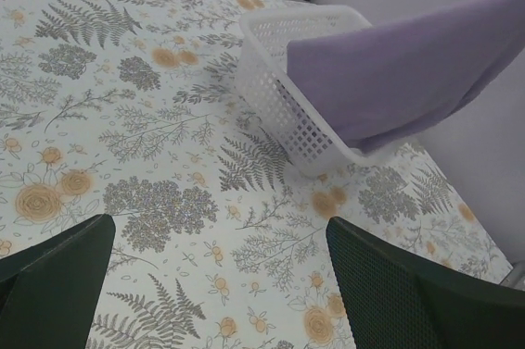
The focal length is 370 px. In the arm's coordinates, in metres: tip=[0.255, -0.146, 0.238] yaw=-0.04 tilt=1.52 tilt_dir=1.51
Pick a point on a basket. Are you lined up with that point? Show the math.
Basket: at (313, 147)
Going straight down, the gripper lands at: (102, 336)
Error right in the image ≈ 0.211 m
Error up in the image ≈ 0.245 m
Image right, in the arm's axes = (cos(yaw), sin(yaw)) = (cos(-0.04), sin(-0.04)) = (0.999, -0.040)
Image up, in the arm's axes = (-sin(yaw), cos(yaw)) = (0.040, 0.999)
Move = error right × image right + error up × image up = 0.211 × (0.999, -0.040) + 0.245 × (0.040, 0.999) = (0.221, 0.236) m
Goal = tip + move = (0.255, -0.146) + (0.221, 0.236) = (0.476, 0.090) m
Length of the move = √(0.221² + 0.236²) = 0.323 m
Lined up (within 0.02 m)? 0.323 ≥ 0.02, so no
